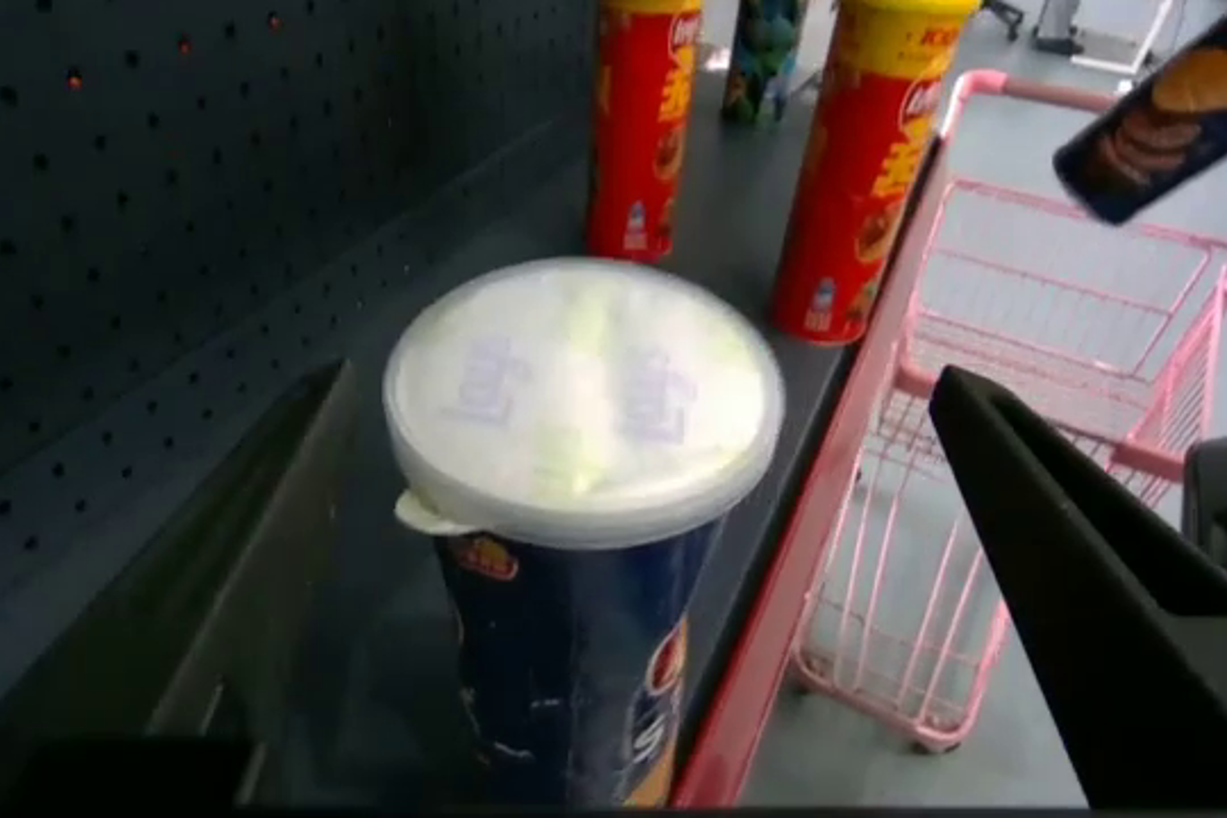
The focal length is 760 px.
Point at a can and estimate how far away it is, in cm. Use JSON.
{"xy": [825, 239], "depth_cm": 46.2}
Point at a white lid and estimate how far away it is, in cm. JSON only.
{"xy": [582, 378], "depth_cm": 12.5}
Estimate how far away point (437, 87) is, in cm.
50.0
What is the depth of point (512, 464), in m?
0.12
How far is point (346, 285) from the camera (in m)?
0.48
